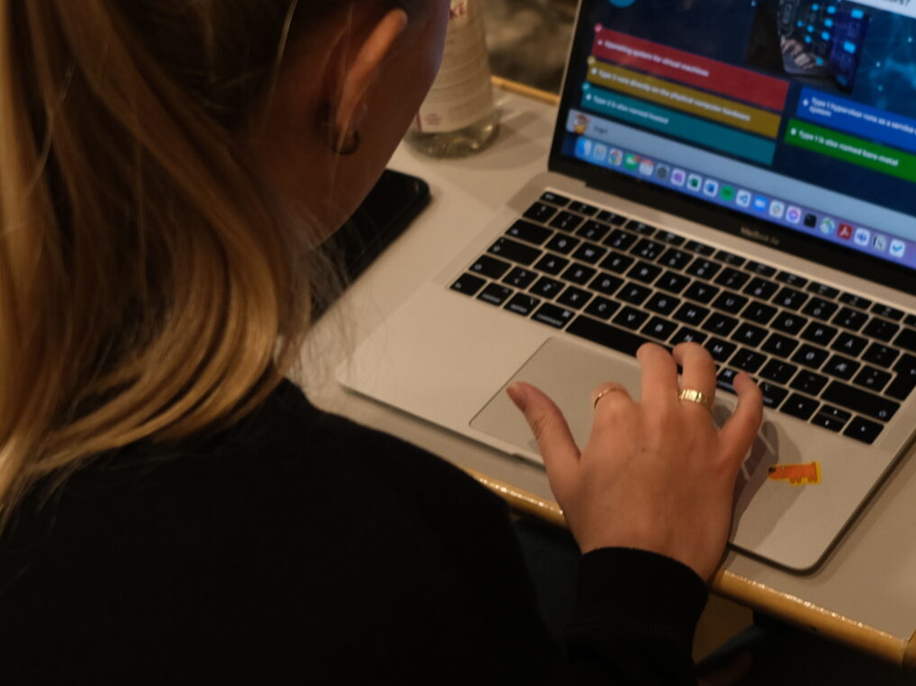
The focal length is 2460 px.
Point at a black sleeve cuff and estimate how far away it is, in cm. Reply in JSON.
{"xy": [638, 592], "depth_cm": 118.1}
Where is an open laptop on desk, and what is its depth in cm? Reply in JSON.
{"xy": [761, 178], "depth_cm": 142.9}
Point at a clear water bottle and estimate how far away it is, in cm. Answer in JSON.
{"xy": [460, 83], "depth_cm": 151.4}
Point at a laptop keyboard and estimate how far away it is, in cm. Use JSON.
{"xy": [711, 307], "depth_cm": 138.6}
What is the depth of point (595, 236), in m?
1.445
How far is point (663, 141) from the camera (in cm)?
145.7
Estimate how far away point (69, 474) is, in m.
0.984
